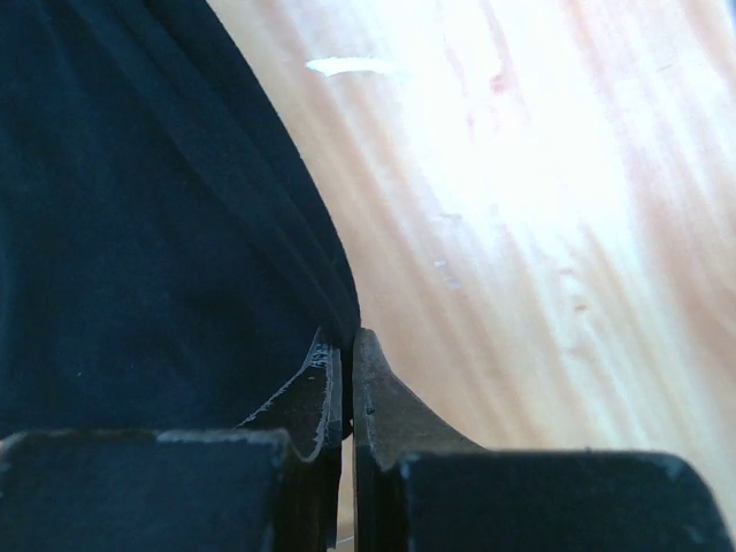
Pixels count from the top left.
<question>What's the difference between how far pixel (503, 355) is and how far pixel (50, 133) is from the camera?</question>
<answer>3.0 centimeters</answer>
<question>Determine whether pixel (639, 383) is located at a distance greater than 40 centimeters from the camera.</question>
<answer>nope</answer>
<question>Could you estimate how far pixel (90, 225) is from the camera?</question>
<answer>17.6 centimeters</answer>
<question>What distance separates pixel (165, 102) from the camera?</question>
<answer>16.2 centimeters</answer>
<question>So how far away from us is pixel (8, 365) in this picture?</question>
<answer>18.9 centimeters</answer>
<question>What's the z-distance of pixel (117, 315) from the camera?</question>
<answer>18.5 centimeters</answer>
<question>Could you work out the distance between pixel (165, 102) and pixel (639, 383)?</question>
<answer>20.5 centimeters</answer>
